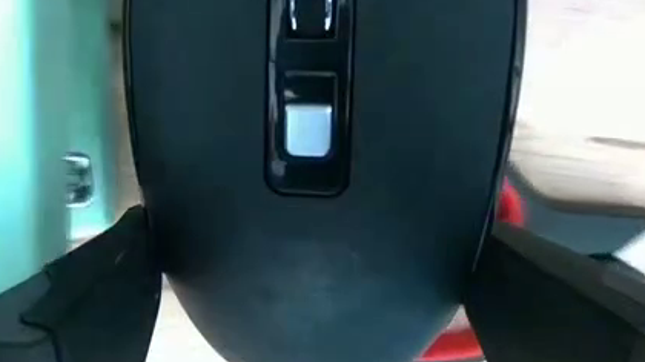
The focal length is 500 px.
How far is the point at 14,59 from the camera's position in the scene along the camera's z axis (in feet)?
0.258

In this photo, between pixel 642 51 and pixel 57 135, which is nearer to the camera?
pixel 57 135

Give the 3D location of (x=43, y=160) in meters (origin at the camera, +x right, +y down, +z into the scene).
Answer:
(-0.050, -0.004, 0.083)

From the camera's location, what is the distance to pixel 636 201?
0.179 meters

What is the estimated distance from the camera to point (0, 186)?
8.1 centimetres

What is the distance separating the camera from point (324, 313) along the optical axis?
0.091 m

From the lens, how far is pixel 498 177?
8.4cm

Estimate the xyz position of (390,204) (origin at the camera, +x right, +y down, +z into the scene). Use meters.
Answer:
(0.011, 0.004, 0.084)

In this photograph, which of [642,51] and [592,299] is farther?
[642,51]

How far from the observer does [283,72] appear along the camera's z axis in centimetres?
7.6

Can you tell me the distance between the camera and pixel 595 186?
17.3 cm

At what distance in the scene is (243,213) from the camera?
85mm

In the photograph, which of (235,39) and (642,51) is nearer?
(235,39)

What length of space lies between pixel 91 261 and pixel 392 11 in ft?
0.194

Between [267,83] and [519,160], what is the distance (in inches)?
4.39

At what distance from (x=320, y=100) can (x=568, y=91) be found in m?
0.110

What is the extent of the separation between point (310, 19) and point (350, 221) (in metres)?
0.034
